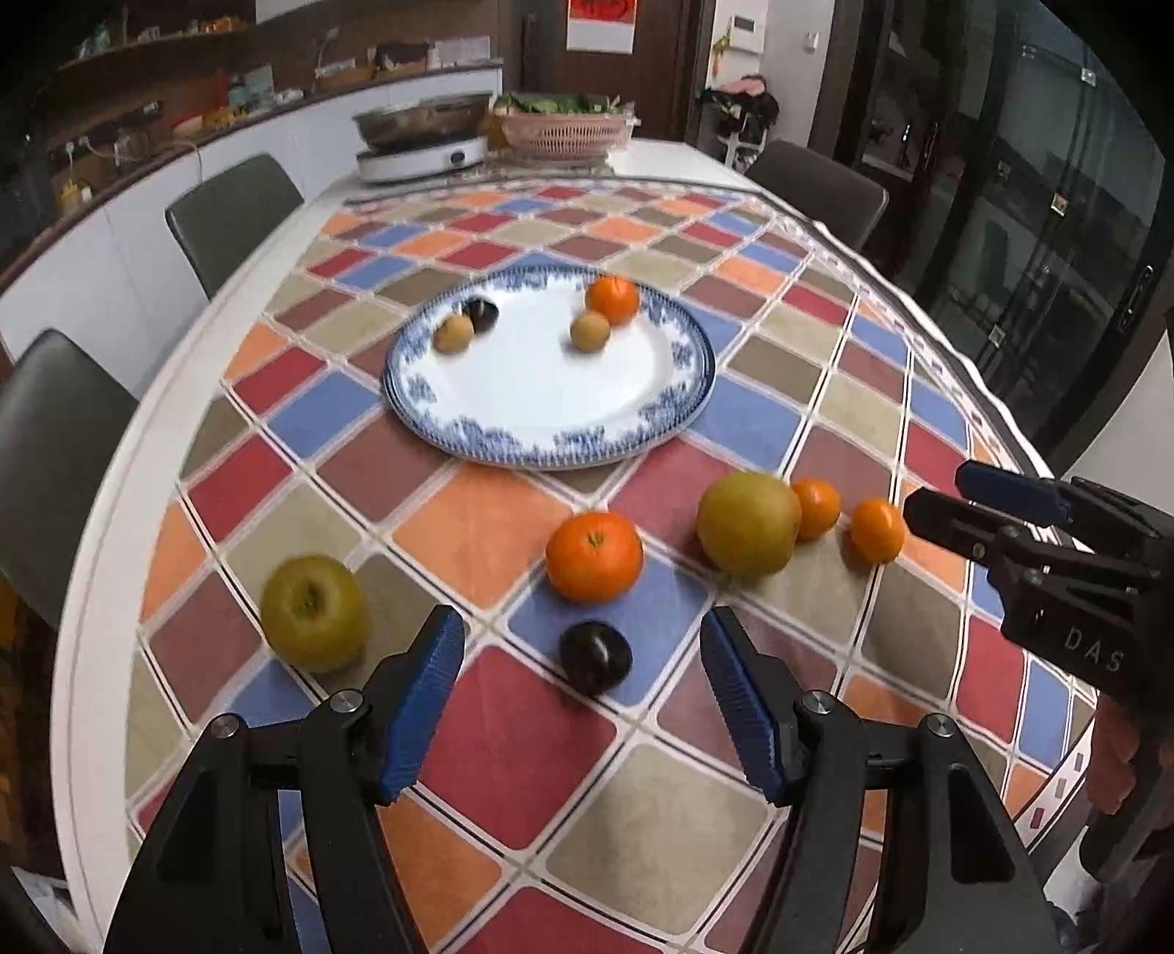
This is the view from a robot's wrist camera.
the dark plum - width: 30 millimetres.
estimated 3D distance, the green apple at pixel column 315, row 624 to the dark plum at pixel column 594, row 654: 106 millimetres.
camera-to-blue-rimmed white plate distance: 226 millimetres.
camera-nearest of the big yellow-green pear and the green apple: The green apple.
